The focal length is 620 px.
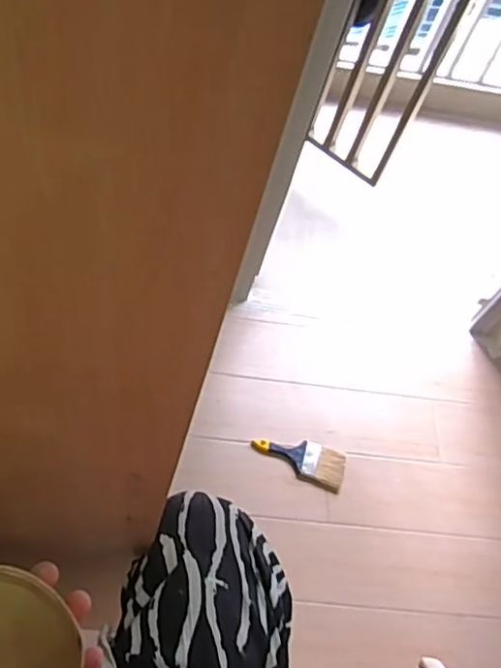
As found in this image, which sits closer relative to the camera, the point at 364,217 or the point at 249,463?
the point at 249,463

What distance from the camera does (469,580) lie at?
5.035ft

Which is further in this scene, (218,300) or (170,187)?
(218,300)

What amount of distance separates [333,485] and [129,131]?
4.768ft

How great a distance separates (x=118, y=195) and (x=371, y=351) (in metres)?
1.629

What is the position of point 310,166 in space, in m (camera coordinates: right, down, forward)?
(0.182, -0.518, 2.031)

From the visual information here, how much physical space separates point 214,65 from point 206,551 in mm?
510

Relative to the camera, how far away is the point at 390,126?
193.5cm

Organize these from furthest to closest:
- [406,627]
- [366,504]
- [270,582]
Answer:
[366,504], [406,627], [270,582]

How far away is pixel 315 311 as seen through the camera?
6.924ft

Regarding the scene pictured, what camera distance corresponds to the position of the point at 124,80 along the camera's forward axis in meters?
0.187

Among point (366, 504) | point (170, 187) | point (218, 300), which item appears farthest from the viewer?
point (366, 504)

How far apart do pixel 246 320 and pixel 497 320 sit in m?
0.716

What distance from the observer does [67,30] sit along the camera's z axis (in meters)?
0.176

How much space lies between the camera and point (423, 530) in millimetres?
1562

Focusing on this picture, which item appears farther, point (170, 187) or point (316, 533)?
point (316, 533)

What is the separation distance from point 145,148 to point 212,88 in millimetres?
31

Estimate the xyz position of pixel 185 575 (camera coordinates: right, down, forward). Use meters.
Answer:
(-0.063, 0.234, 0.585)

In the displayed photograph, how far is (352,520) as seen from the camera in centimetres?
154.8

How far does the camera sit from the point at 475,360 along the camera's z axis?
1.793 m

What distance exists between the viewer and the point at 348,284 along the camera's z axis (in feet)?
6.898

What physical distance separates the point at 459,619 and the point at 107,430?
134.6 centimetres

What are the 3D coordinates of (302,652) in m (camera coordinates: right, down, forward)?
(0.116, 0.698, 1.333)
